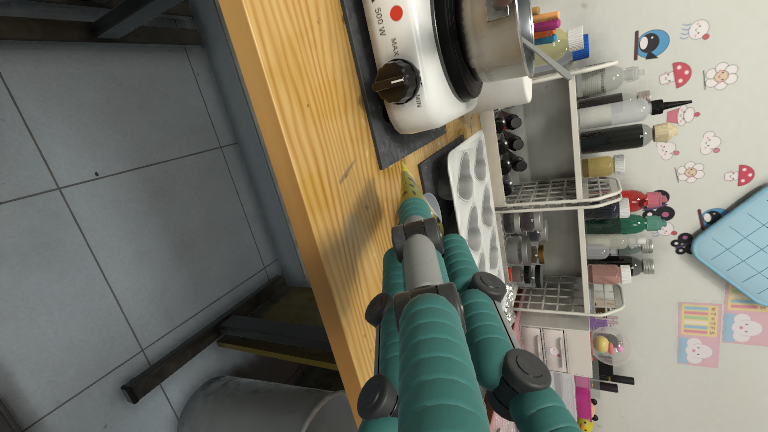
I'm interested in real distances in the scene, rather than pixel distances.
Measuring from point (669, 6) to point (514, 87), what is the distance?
0.349 metres

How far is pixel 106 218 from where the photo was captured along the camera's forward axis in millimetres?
772

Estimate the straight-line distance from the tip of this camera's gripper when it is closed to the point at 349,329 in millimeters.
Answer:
113

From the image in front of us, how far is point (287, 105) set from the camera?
8.43 inches

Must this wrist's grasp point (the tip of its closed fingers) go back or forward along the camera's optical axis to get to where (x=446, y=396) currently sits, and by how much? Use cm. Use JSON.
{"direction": "back", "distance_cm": 11.5}

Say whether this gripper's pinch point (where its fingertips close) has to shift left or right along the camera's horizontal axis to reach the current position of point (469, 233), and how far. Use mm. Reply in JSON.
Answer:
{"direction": "right", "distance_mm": 93}

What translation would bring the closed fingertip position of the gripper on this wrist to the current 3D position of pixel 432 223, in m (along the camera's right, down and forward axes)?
(-0.001, -0.014, -0.041)

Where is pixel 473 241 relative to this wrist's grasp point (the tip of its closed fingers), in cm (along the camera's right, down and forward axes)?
(9.9, 1.6, 29.7)

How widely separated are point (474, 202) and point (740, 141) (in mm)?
487

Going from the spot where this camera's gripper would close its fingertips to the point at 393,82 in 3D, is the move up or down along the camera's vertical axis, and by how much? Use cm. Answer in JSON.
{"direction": "up", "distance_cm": 11.2}

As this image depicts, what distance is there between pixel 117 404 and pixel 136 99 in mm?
682

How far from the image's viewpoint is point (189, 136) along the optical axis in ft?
3.097

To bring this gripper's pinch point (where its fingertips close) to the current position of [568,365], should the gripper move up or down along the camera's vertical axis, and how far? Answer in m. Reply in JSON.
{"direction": "down", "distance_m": 0.271}

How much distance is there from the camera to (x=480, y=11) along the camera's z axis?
26.9 centimetres

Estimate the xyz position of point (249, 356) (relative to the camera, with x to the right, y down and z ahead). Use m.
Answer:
(-0.403, 0.421, 1.071)

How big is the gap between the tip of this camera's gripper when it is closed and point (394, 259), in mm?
15

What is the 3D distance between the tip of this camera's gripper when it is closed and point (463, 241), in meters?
0.021

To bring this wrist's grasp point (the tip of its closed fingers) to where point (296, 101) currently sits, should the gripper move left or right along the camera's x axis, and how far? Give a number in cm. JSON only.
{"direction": "left", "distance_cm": 7.3}

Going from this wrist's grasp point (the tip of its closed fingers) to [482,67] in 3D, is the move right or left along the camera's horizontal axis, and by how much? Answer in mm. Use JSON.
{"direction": "right", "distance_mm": 62}

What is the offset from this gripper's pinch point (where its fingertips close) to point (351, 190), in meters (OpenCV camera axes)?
(-0.044, -0.036, 0.094)
